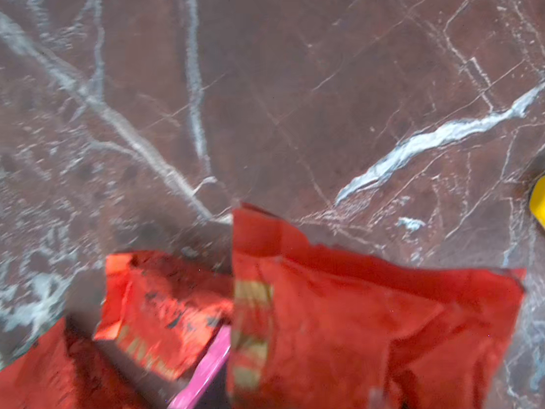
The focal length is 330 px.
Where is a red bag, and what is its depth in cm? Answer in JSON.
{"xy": [338, 380], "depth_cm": 6.2}
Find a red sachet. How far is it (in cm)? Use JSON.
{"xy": [167, 302], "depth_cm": 17.0}
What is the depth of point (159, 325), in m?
0.17
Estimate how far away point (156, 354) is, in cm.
18.0
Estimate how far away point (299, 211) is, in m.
0.20
